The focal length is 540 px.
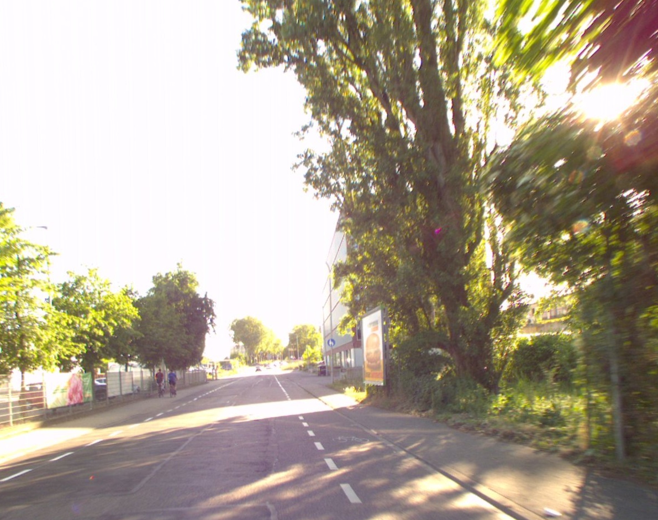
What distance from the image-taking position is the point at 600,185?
5767 millimetres

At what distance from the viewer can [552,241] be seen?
782 cm

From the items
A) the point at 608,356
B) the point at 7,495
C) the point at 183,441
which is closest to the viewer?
the point at 7,495

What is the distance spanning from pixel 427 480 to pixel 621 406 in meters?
2.50

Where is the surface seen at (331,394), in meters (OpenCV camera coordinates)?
(0.07, 7.83, 30.99)

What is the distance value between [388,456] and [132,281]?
2684 cm

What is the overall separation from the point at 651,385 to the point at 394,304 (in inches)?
589

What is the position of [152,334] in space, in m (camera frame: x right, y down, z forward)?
(-10.76, 4.42, 31.04)

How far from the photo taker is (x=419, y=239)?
19730mm

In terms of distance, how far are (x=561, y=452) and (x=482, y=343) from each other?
13.0 m

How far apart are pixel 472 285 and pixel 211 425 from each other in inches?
462

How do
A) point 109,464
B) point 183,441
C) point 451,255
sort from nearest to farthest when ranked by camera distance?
point 109,464
point 183,441
point 451,255

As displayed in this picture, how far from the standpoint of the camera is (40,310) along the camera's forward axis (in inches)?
675

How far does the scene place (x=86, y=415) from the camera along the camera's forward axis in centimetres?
2080

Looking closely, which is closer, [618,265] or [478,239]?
[618,265]

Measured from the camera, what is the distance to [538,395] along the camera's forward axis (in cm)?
1254

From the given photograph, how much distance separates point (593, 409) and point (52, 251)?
17170 mm

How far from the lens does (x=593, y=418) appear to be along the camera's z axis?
24.8 feet

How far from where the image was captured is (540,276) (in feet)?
26.4

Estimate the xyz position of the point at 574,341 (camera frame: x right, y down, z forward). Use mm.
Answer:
(3385, 1189, 7934)

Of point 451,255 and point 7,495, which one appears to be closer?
point 7,495

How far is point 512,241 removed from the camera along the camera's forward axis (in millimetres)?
8037

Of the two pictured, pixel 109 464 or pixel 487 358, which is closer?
pixel 109 464
